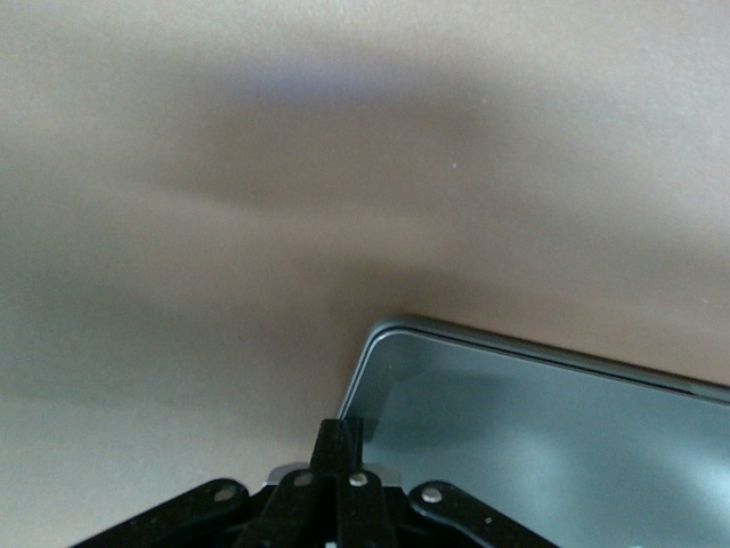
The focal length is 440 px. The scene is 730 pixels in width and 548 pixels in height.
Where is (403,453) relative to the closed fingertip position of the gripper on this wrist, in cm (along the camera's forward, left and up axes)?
(1.3, -2.4, -0.8)

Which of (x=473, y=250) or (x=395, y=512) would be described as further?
(x=473, y=250)

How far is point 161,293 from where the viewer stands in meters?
0.14

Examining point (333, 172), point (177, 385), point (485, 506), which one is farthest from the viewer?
point (177, 385)

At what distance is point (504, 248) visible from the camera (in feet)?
0.47

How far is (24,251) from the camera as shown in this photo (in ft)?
0.43

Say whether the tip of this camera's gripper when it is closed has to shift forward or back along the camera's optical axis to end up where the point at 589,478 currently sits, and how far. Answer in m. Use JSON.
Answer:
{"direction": "forward", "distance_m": 0.030}

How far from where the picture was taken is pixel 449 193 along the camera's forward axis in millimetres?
132

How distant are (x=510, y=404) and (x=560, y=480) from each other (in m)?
0.06

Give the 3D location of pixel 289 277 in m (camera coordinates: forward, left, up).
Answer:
(0.142, 0.025, 0.000)

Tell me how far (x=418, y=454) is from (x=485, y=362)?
52 mm

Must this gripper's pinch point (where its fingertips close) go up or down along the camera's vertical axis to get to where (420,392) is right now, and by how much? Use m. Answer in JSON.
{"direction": "up", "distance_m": 0.021}

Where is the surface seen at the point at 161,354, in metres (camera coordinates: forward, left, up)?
(0.154, 0.072, -0.026)

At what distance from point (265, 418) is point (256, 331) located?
4.1 centimetres

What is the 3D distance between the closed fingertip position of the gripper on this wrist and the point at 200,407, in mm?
55

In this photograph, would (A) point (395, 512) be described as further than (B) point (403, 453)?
No

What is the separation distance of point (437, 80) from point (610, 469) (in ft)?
0.59

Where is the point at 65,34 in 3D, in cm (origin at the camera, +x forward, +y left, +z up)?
(10.6, 7.3, 5.9)

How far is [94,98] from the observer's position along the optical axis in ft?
0.37

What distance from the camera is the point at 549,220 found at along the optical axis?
138 mm

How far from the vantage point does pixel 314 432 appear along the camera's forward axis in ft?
0.58

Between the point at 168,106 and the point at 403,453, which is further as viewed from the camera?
the point at 403,453

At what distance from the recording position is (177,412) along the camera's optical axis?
16.7cm

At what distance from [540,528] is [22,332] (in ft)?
0.76

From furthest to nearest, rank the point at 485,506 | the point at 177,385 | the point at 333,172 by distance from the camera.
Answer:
the point at 177,385, the point at 333,172, the point at 485,506

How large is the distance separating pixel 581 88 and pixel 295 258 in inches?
3.73

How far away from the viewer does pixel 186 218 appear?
130 millimetres
